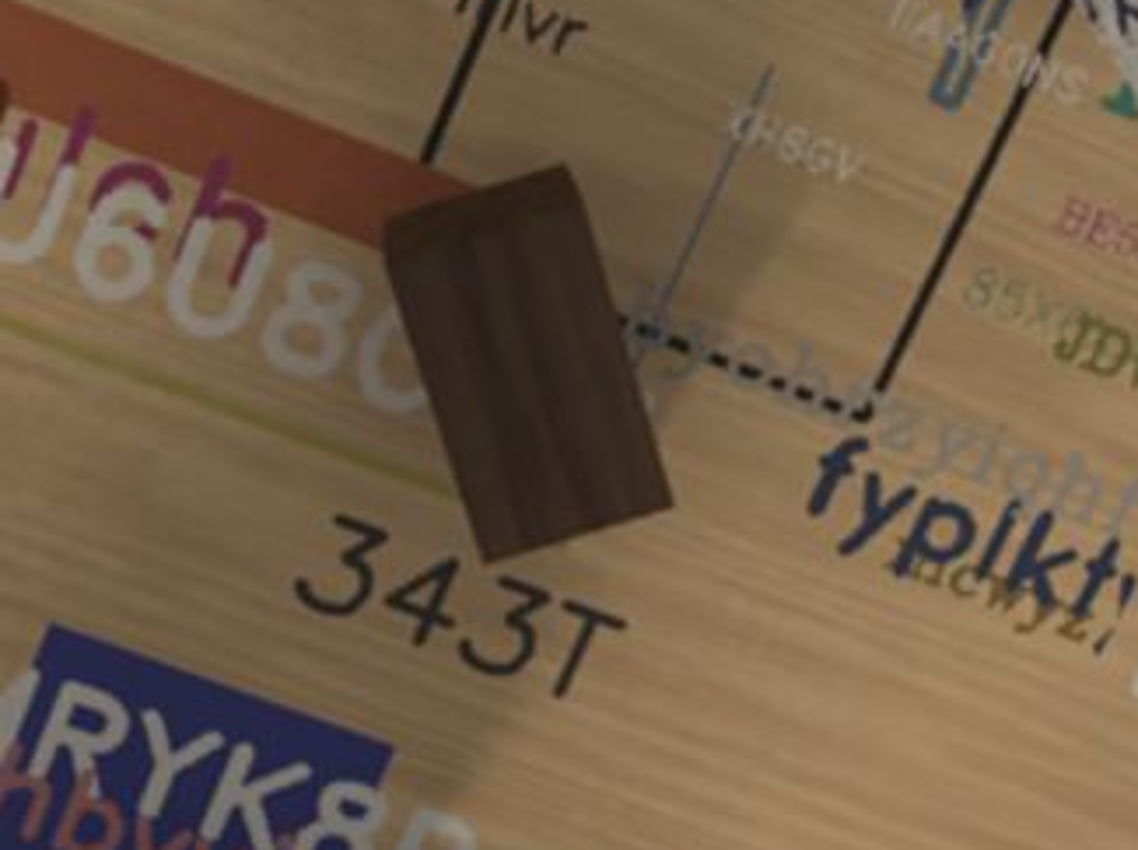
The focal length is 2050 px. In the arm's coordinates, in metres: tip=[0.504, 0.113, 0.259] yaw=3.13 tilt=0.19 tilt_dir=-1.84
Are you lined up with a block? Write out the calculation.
Block: pixel (526, 362)
Going straight down, the gripper lands at: (492, 149)
Error right in the picture: about 0.002 m
Error up in the picture: about -0.022 m
Picture right, in the arm's axes = (cos(yaw), sin(yaw)) = (cos(3.13), sin(3.13)) = (-1.000, 0.012)
Picture up, in the arm's axes = (-sin(yaw), cos(yaw)) = (-0.012, -1.000)
Move = error right * picture right + error up * picture up = 0.002 * (-1.000, 0.012) + (-0.022) * (-0.012, -1.000) = (-0.002, 0.022) m
New position = tip + move = (0.504, 0.113) + (-0.002, 0.022) = (0.502, 0.135) m
Distance to move = sqrt((-0.002)^2 + 0.022^2) = 0.022 m
Lined up (within 0.02 m)? 0.022 >= 0.02, so no
